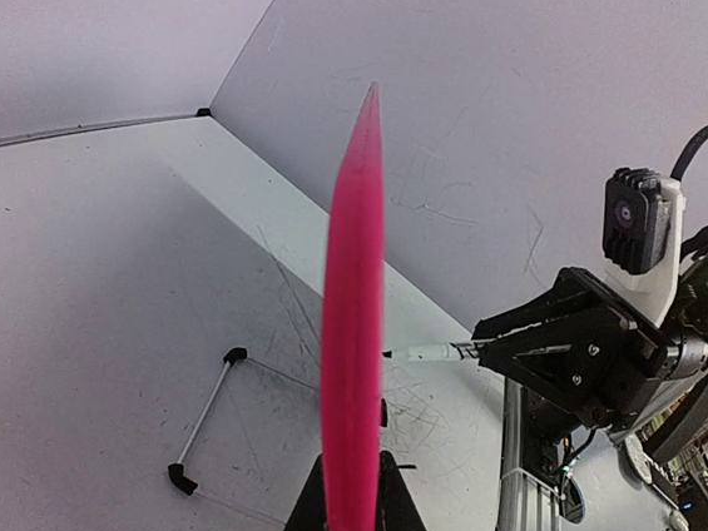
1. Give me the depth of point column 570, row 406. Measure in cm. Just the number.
22.4
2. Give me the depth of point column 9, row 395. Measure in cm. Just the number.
22.2
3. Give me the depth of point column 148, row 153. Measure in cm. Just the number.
53.4
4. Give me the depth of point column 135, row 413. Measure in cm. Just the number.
28.2
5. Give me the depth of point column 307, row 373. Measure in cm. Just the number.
42.6
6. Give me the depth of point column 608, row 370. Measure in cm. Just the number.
21.5
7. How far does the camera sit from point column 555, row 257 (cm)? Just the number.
64.9
